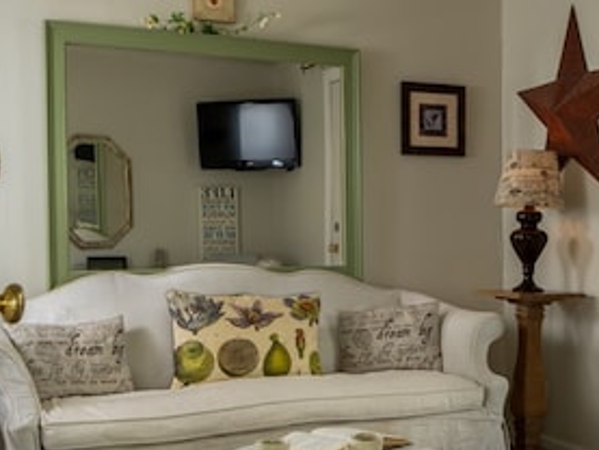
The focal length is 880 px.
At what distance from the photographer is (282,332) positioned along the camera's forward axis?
391 cm

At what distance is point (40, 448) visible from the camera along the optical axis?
314cm

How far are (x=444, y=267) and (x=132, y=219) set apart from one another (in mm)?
1589

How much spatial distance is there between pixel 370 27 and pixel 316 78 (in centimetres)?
40

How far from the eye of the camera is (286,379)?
12.2 ft

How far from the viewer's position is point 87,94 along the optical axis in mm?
4149

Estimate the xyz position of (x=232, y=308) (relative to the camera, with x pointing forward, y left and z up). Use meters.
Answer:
(3.93, 0.28, -0.37)

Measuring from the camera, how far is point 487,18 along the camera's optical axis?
4.73m

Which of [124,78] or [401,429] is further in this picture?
[124,78]

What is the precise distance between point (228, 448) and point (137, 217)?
4.34 ft

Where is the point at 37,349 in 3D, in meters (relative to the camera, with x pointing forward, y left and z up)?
(3.55, 0.98, -0.48)

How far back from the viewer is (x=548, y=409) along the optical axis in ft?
14.1

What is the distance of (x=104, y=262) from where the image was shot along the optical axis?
13.6 feet

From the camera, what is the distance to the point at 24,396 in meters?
3.20

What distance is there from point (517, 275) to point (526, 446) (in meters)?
1.00

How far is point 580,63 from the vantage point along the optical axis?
4107mm

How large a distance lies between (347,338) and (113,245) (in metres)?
1.13

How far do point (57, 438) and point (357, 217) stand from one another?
6.19ft

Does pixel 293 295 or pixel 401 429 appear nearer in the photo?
pixel 401 429

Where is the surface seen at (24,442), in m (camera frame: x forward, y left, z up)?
(3.11, 0.91, -0.74)
